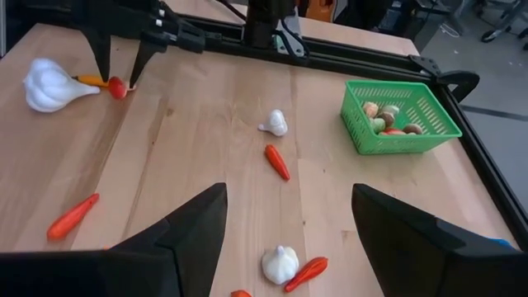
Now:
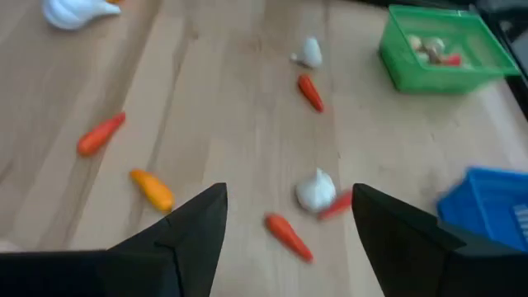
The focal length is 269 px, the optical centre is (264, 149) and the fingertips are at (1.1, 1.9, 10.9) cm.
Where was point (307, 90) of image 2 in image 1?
[273, 159]
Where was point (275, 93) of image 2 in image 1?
[244, 163]
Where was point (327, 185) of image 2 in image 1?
[289, 259]
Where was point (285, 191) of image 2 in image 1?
[252, 263]
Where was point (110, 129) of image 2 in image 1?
[83, 211]
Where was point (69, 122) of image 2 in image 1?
[42, 205]
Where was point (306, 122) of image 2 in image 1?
[273, 191]
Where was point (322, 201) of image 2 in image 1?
[285, 275]
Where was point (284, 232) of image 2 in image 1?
out of view
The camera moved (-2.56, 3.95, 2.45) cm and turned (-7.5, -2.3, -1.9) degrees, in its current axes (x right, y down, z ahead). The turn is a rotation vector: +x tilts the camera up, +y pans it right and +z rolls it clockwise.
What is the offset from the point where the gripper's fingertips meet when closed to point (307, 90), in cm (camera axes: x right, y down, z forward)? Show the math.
Same point in image 1: (273, 159)
Lens distortion: small
With the camera's turn undone = (273, 159) rotated by (7.5, 2.3, 1.9) degrees = (284, 124)
Shift in y = 124 - 90 = 34 px
Pixels from centre = 124 - 149 = -25 px
Depth = (focal length × move down - pixels from centre × move ahead) / shift = (269 × 3.95 - (-25) × 2.45) / 34 = (1062.55 - (-61.25)) / 34 = 1123.8 / 34 = 33.1 cm
Right of the camera = (x - centre x) × depth / focal length = (307 - 264) × 33.1 / 269 = 5.3 cm
Down from the camera = (y - centre y) × depth / focal length = (90 - 149) × 33.1 / 269 = -7.3 cm
Offset = (right, down, depth) - fingertips = (5.3, -7.3, 33.1) - (1.1, 1.9, 10.9) = (4.2, -9.2, 22.2) cm
Is that point where the fingertips would close? no
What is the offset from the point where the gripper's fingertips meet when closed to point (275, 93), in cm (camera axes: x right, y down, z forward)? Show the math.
Same point in image 1: (244, 163)
Lens distortion: small
With the camera's turn undone = (244, 163) rotated by (7.5, 2.3, 1.9) degrees = (255, 127)
Shift in y = 127 - 93 = 34 px
Pixels from centre = 127 - 149 = -22 px
Depth = (focal length × move down - pixels from centre × move ahead) / shift = (269 × 3.95 - (-22) × 2.45) / 34 = (1062.55 - (-53.9)) / 34 = 1116.45 / 34 = 32.8 cm
Right of the camera = (x - centre x) × depth / focal length = (275 - 264) × 32.8 / 269 = 1.3 cm
Down from the camera = (y - centre y) × depth / focal length = (93 - 149) × 32.8 / 269 = -6.8 cm
Offset = (right, down, depth) - fingertips = (1.3, -6.8, 32.8) - (1.1, 1.9, 10.9) = (0.2, -8.7, 21.9) cm
Is that point where the fingertips would close? no
